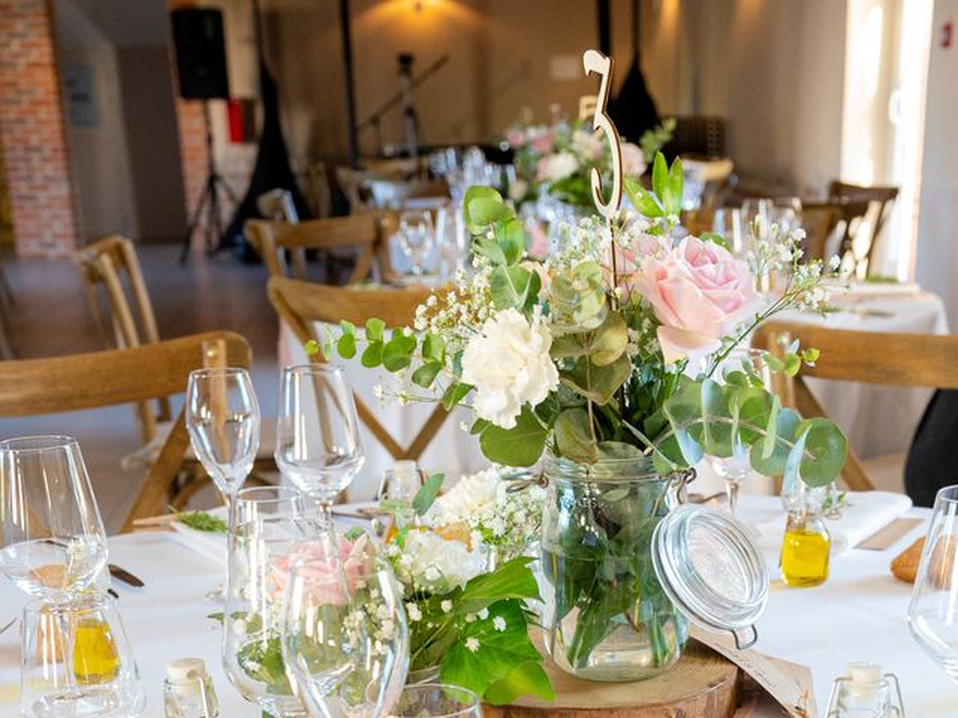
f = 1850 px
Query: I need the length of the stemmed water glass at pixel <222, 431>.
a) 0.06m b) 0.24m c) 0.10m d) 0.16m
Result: b)
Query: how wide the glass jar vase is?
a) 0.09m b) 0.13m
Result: a)
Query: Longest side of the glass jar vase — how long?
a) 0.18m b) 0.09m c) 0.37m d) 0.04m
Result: a)
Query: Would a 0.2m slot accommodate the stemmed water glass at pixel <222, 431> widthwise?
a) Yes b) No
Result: a)
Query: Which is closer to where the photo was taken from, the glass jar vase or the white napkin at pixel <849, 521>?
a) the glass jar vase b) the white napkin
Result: a)
